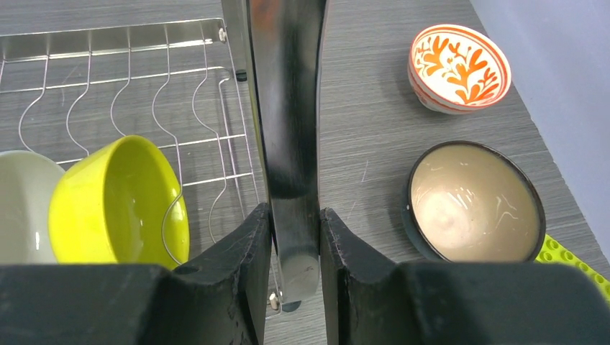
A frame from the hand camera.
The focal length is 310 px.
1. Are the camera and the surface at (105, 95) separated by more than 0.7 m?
no
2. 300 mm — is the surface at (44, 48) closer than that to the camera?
no
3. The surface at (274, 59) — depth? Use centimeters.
About 8.6 cm from the camera.
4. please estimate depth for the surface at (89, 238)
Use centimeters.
Its depth is about 16.4 cm.
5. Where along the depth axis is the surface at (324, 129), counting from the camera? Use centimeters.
The surface at (324, 129) sits about 35.7 cm away.
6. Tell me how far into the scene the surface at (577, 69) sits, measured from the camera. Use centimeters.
The camera is 35.2 cm from the surface at (577, 69).
